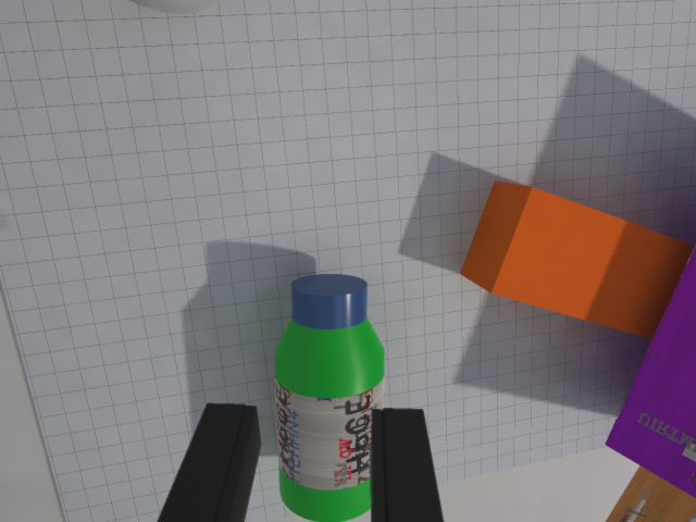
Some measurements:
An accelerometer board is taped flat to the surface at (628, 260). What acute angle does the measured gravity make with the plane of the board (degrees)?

90°.

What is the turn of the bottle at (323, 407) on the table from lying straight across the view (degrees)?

90°.

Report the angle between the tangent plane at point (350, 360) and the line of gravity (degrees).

60°.

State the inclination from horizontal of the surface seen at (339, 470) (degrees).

0°.

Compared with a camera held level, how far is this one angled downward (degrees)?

72°.

